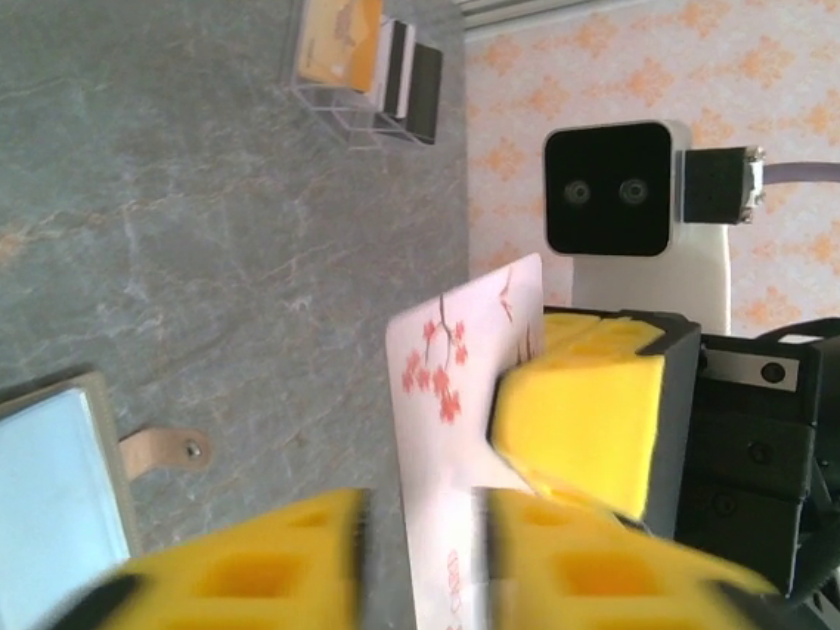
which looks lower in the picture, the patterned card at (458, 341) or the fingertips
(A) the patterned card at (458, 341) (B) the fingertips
B
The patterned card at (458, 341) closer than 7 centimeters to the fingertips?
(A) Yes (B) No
A
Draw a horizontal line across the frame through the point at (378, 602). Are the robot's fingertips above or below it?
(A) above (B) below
A
